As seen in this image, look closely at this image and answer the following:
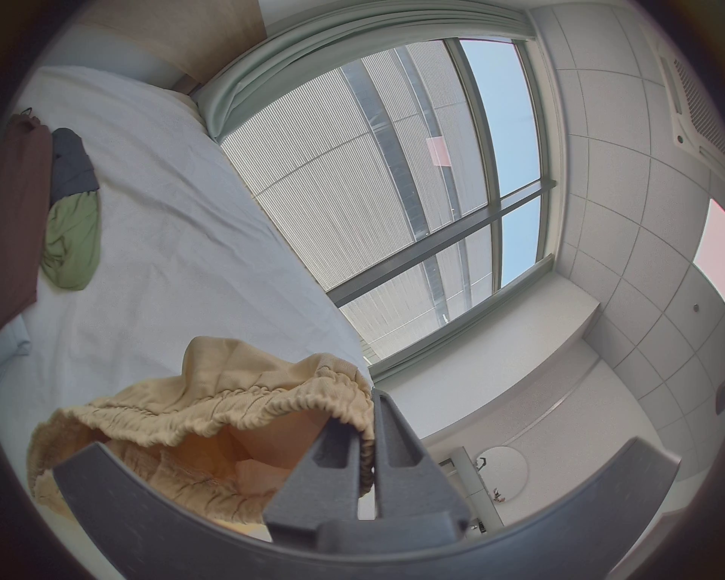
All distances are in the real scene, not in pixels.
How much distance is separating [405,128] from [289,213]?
3.015 feet

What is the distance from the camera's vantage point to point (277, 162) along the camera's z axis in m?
0.925

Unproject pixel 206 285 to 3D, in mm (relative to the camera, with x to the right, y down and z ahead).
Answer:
(-348, -11, 366)

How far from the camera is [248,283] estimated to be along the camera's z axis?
536 millimetres

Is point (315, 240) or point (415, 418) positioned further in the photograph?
point (415, 418)

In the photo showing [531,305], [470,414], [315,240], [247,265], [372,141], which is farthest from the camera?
[531,305]

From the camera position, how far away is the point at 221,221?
1.729ft

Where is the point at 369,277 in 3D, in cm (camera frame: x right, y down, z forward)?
(5.6, -10.2, 149.9)

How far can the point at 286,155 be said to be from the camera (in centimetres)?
91.4

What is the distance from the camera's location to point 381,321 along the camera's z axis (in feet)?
5.783

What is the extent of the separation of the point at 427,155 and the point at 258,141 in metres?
1.069

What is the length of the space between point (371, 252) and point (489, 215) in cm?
107.2

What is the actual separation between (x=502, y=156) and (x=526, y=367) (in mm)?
1972

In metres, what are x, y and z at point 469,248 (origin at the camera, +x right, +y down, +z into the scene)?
(0.969, -0.382, 1.607)

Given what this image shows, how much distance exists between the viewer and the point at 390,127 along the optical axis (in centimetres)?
98.1

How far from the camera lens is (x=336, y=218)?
48.90 inches

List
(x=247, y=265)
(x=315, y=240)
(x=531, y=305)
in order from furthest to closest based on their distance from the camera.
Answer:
1. (x=531, y=305)
2. (x=315, y=240)
3. (x=247, y=265)

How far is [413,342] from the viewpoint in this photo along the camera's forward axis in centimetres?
205.0

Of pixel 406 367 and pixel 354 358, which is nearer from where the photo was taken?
pixel 354 358

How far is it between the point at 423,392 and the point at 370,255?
1.431 m

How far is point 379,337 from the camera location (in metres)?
1.880

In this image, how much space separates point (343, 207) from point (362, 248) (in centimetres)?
34.0

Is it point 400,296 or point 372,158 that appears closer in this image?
point 372,158
